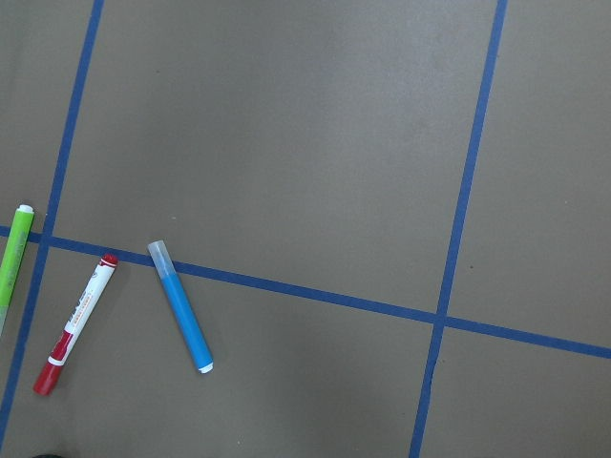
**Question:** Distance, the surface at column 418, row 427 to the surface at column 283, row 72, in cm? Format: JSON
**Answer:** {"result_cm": 37.6}

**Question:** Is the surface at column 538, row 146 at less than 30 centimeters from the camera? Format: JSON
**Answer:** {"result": false}

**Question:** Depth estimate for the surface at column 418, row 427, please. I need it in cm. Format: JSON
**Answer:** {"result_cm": 42.7}

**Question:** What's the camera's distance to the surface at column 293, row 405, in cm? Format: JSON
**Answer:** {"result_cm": 42.7}

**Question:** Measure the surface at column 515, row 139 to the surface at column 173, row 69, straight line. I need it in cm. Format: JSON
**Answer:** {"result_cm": 35.2}

